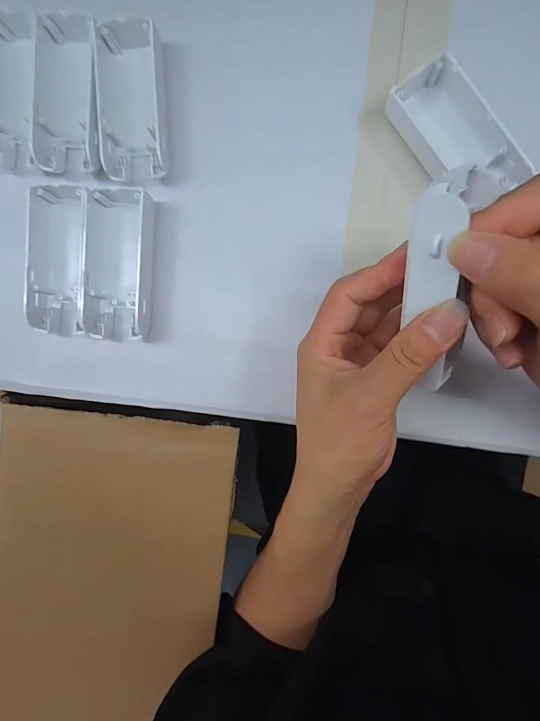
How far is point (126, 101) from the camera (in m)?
0.269
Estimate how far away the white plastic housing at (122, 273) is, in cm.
28.4
